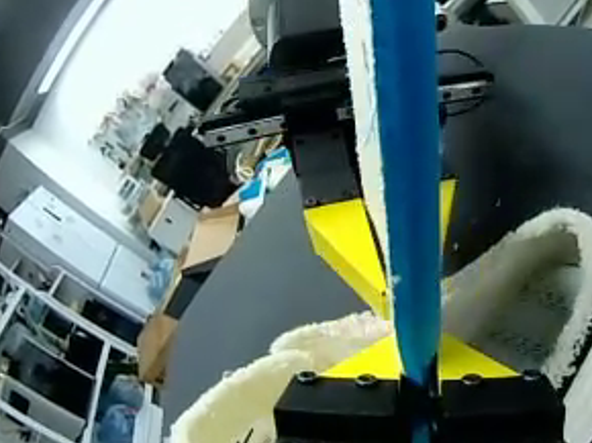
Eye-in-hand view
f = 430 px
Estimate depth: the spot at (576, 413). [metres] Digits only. 0.09
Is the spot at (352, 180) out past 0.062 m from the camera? Yes.
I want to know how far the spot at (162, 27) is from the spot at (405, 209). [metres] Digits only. 4.82
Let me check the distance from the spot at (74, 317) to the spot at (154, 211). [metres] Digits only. 1.37
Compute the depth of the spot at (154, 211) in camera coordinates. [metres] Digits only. 4.16
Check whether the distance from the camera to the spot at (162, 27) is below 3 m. No.
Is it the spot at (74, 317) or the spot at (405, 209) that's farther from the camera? spot at (74, 317)
